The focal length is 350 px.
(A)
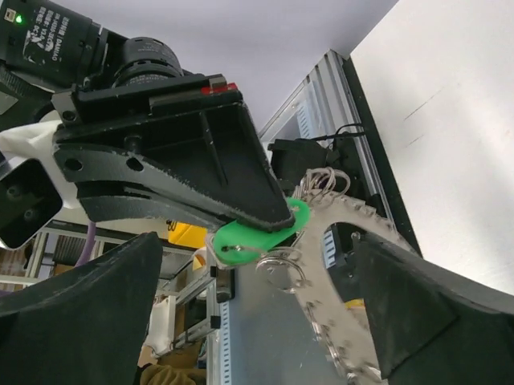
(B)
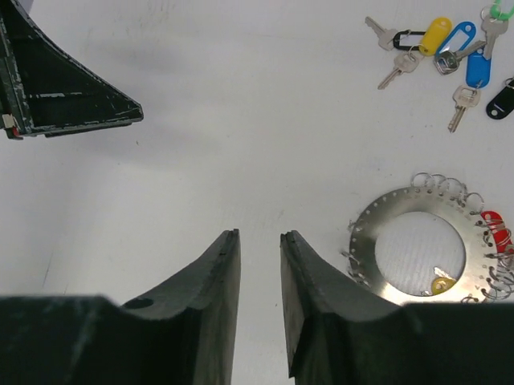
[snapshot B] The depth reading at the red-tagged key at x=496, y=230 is 337 millimetres.
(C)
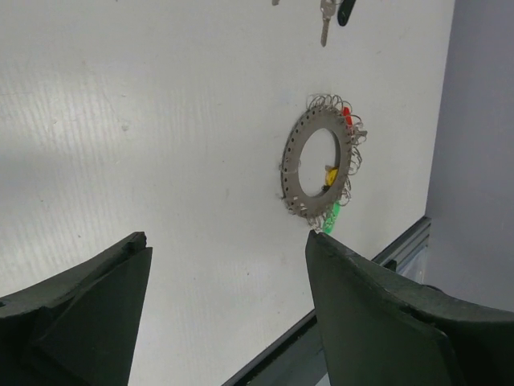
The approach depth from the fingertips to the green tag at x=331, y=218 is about 213 millimetres.
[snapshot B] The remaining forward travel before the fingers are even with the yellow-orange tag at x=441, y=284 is 70 millimetres.
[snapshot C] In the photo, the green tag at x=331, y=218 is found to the right of the gripper.
